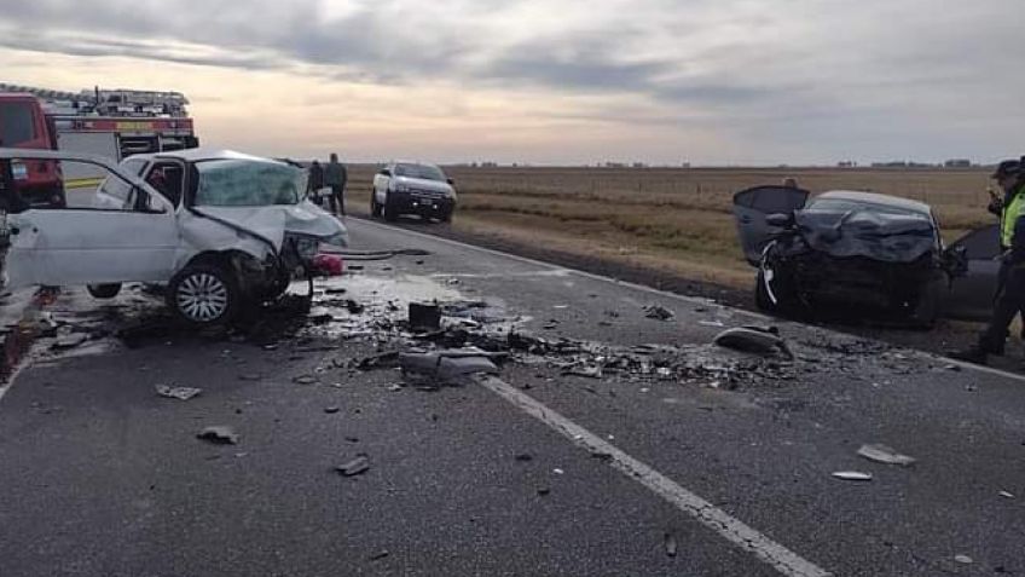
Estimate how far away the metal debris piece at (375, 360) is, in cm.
779.9
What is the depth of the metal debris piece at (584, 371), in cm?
764.1
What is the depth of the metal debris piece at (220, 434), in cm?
569.5
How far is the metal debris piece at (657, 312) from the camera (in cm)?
1081.6
